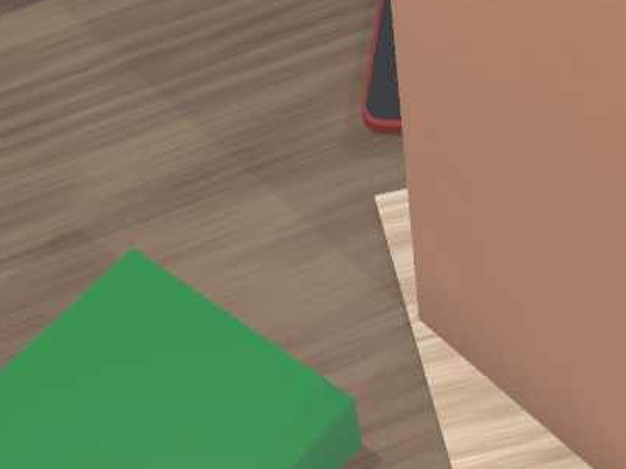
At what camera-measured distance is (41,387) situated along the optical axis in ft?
1.673

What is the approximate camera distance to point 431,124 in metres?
0.441

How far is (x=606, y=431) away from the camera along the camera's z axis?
47.6 centimetres

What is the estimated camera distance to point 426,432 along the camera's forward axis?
52.2cm

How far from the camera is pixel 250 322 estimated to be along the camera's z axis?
559mm

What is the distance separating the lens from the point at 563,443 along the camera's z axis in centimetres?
51.2

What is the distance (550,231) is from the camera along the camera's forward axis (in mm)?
422
